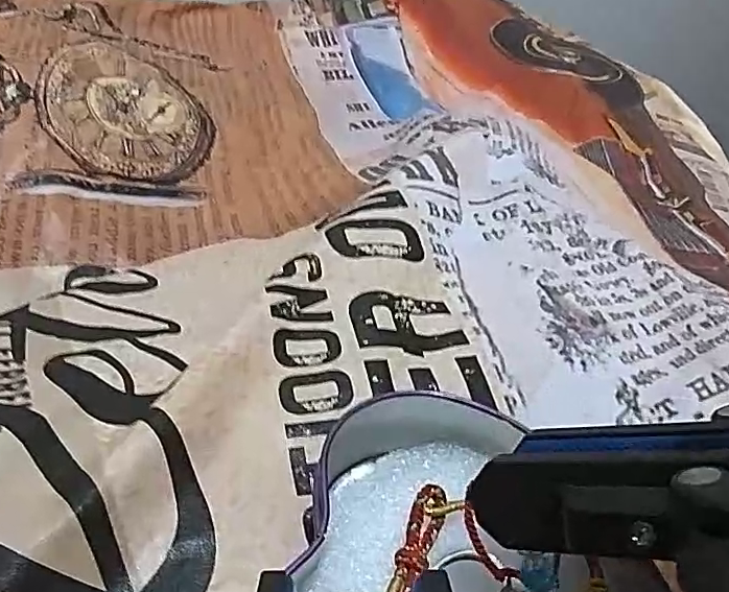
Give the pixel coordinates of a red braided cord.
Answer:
(427,537)

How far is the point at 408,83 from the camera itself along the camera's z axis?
0.584 m

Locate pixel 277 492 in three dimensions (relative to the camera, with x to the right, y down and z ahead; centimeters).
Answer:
(-2.5, 5.5, 17.3)

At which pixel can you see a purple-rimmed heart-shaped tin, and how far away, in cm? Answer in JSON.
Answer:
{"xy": [357, 427], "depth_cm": 16.0}

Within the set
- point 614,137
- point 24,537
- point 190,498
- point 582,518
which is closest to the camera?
point 582,518

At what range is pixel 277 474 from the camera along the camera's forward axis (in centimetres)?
17.7

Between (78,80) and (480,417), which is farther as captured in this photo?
(78,80)

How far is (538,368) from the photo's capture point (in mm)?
222

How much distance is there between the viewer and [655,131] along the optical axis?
0.538m

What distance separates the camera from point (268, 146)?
18.25 inches

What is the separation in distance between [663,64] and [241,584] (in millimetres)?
1920

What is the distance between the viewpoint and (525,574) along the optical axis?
13.8 centimetres

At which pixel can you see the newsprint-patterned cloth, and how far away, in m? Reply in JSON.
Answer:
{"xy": [65, 260], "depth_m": 0.328}

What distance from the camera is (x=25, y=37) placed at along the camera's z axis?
376 mm

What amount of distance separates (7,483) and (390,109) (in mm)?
467

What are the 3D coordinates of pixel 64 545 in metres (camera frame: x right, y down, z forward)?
(-0.078, 0.061, 0.142)

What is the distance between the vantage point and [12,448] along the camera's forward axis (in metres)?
0.159

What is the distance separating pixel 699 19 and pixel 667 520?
1960mm

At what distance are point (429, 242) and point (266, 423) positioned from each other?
0.396 feet

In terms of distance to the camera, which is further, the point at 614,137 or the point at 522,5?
the point at 522,5
